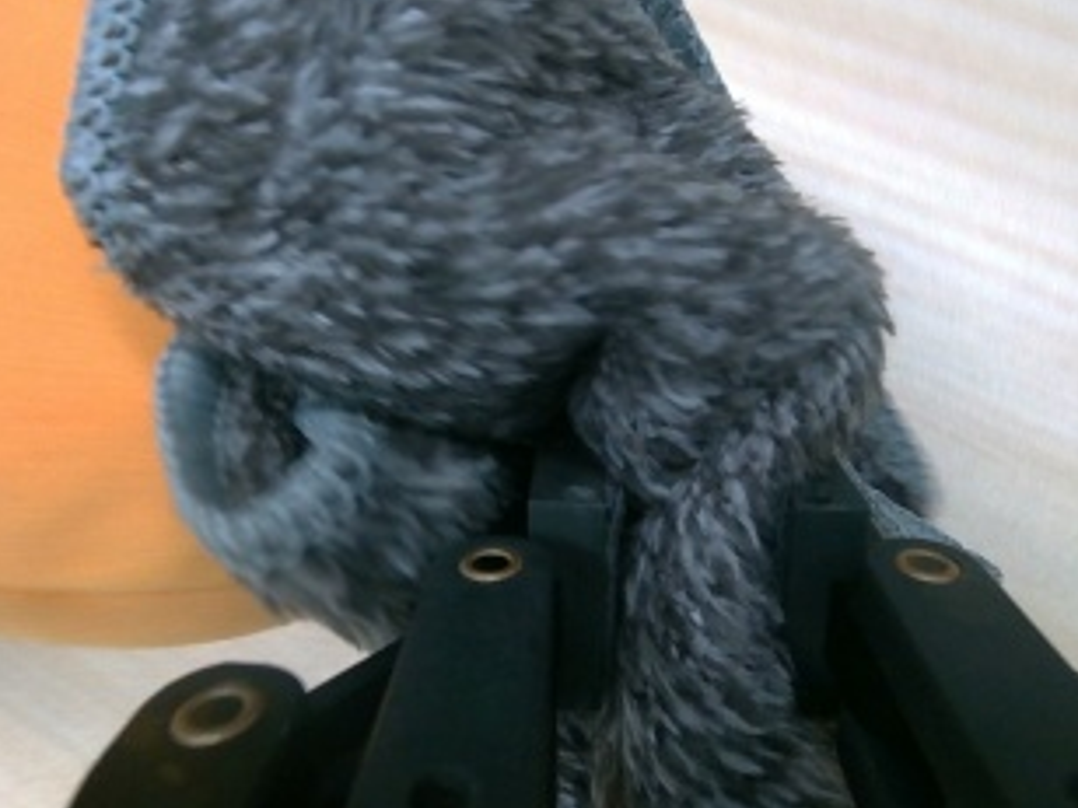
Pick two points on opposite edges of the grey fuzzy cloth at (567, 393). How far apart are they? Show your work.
Actual span ~ 8.2 cm
Endpoints: (159, 393), (880, 393)
Apparent span = 880 - 159 = 721 px
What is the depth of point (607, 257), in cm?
7.5
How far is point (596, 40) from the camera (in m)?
0.082
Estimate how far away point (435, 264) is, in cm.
7.4
